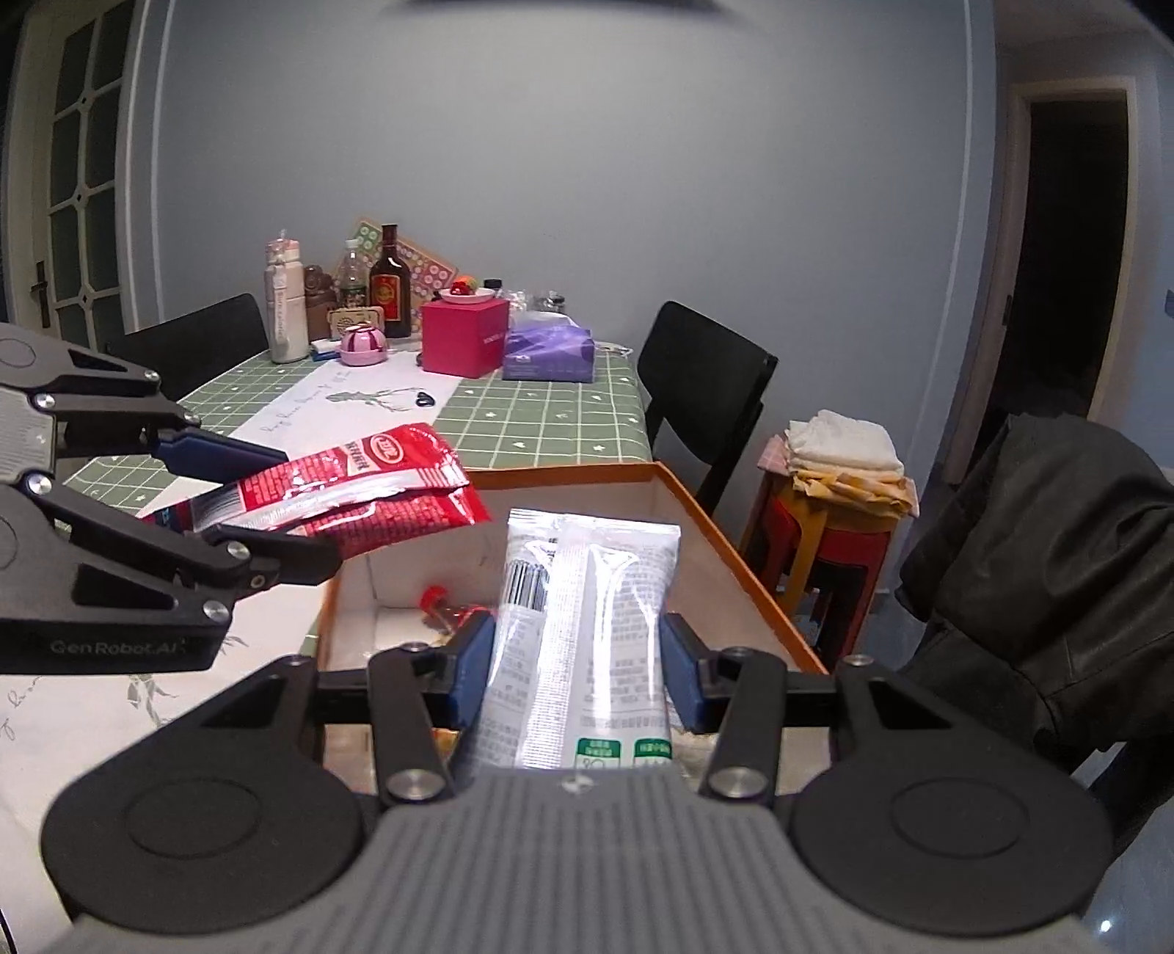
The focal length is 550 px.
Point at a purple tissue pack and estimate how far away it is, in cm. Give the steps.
Position in the image: (540, 352)
Edges: (505, 351), (593, 354)
Size in pixels = √((593 − 505)² + (354 − 351)²) = 88 px
True size ≈ 14.5 cm
Distance = focal length × true size / size in pixels = 550 × 14.5 / 88 = 90.6 cm
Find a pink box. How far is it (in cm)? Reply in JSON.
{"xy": [462, 336], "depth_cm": 86.9}
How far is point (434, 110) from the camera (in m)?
0.937
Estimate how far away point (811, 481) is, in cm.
95.5
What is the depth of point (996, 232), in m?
1.882
